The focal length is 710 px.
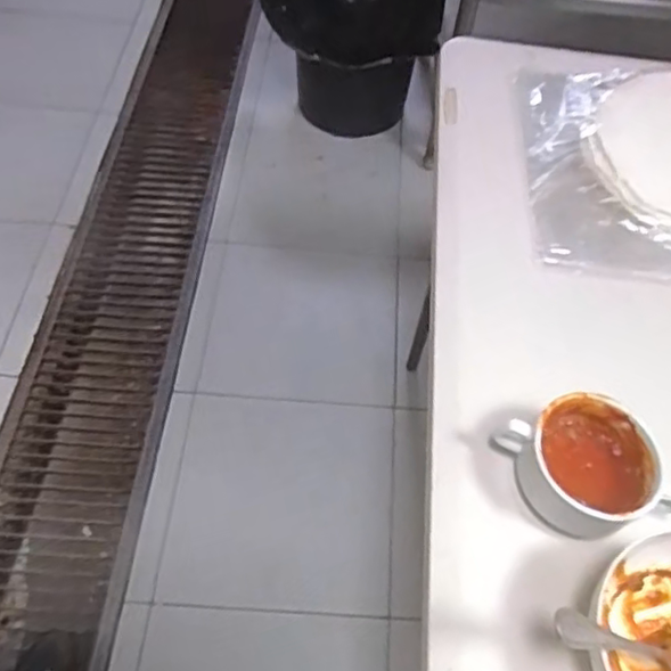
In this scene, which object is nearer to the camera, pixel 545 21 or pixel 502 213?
pixel 502 213

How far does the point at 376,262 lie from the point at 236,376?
0.46m

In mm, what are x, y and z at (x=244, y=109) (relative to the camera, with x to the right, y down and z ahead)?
(-260, -648, 2020)

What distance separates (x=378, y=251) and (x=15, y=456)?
0.94 meters

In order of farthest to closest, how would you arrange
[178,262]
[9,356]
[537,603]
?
1. [178,262]
2. [9,356]
3. [537,603]

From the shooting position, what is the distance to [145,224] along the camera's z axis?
1861 millimetres

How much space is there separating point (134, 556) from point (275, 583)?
0.26 meters

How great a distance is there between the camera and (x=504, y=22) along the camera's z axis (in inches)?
61.88

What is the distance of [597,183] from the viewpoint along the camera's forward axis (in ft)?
2.60

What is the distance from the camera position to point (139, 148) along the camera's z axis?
6.647ft

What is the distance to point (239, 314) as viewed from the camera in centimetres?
165.0

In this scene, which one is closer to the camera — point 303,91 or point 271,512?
point 271,512

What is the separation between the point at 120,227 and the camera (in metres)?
1.84

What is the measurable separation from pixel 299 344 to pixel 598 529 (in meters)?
1.09

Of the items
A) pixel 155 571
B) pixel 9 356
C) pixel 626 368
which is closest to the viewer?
pixel 626 368

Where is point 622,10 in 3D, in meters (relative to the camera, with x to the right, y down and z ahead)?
(0.648, -0.733, 1.553)

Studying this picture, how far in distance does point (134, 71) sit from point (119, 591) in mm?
1585

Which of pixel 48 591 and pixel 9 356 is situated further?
pixel 9 356

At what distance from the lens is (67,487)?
1.43 metres

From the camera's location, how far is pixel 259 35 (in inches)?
90.21

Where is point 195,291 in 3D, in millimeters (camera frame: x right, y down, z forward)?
(-334, -107, 1700)

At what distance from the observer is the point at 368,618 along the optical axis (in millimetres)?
1254

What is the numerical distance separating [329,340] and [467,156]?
860 millimetres
